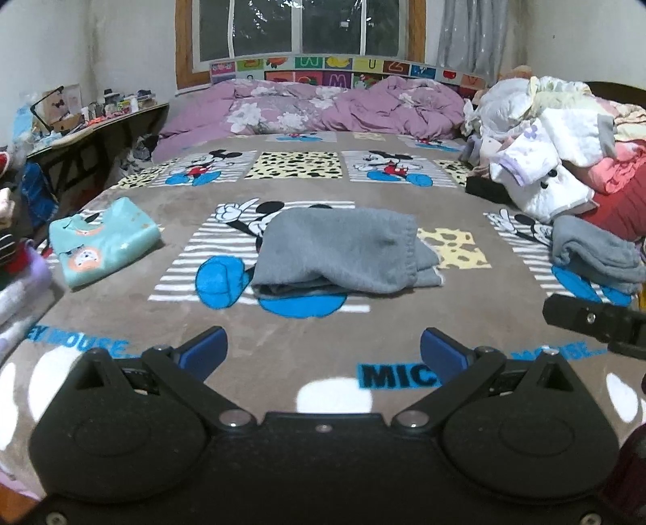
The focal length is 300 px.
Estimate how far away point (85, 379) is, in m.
0.07
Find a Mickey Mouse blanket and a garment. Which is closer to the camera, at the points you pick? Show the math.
Mickey Mouse blanket: pixel (315, 343), depth ~ 32.3 cm
Garment: pixel (339, 250), depth ~ 38.9 cm
Comparison: 32.3 < 38.9
Answer: Mickey Mouse blanket
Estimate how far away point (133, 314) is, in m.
0.34
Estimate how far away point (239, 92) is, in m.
1.39
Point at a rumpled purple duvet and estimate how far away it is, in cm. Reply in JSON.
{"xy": [315, 109], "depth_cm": 135.3}
